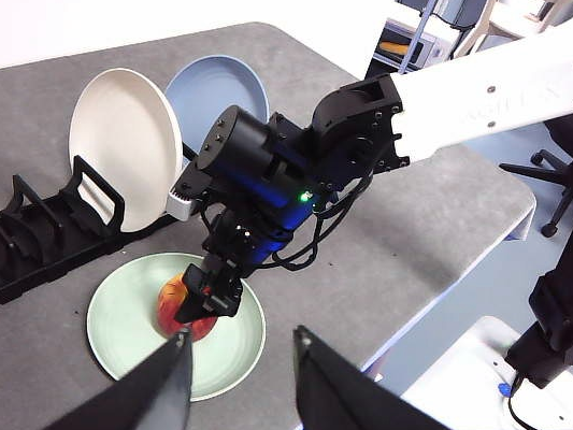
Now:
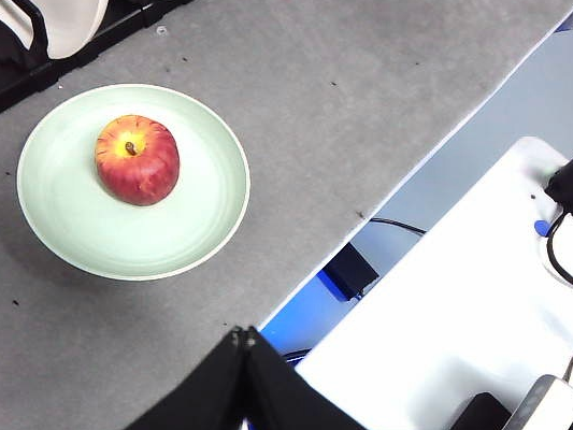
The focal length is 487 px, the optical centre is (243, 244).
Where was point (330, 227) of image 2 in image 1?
hidden
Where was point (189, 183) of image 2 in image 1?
[219, 330]
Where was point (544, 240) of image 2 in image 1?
[506, 399]
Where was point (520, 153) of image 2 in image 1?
[482, 328]
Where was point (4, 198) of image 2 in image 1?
[72, 330]
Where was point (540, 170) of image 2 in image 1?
[500, 343]
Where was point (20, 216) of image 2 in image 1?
[84, 345]
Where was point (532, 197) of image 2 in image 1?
[495, 364]
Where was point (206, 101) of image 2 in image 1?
hidden
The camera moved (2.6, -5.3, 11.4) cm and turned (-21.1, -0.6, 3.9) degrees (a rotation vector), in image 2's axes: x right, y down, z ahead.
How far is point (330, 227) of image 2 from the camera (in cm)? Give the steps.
In image 1: hidden, so can't triangulate
Depth ≈ 46.6 cm
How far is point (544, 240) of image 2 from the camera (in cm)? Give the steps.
In image 1: (506, 399)
Lens distortion: small
Without the rotation = (506, 399) rotated by (21.1, 0.6, -3.9) degrees = (506, 198)
Parallax in y = 198 - 240 = -42 px
Pixels from centre = 198 - 244 = -46 px
Depth = (focal length × move down - pixels from centre × move ahead) / parallax = (487 × (-5.3) - (-46) × 11.4) / (-42) = (-2581.1 - (-524.4)) / (-42) = -2056.7 / (-42) = 49.0 cm
